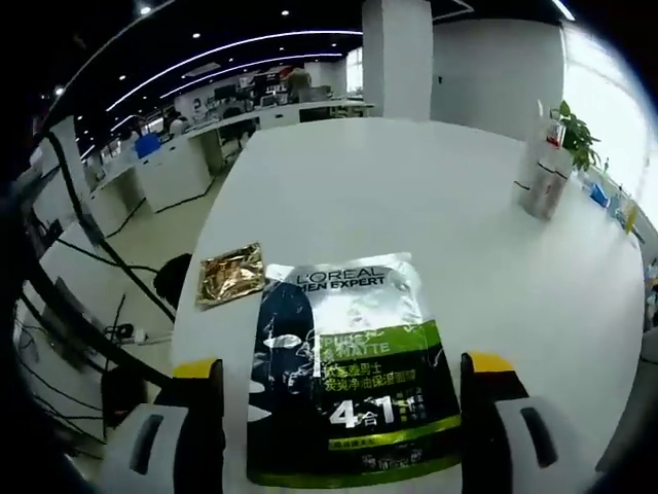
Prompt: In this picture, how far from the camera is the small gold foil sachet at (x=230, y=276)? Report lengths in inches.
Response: It's about 6.9 inches away.

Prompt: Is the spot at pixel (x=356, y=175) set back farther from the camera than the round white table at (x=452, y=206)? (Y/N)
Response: Y

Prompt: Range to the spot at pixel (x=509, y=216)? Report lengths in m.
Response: About 0.228 metres.

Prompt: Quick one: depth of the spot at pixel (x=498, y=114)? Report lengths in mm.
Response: It's about 1659 millimetres away.

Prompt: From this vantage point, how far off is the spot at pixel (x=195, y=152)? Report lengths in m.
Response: It's 1.769 metres away.

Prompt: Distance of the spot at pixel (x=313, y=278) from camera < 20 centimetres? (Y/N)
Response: Y

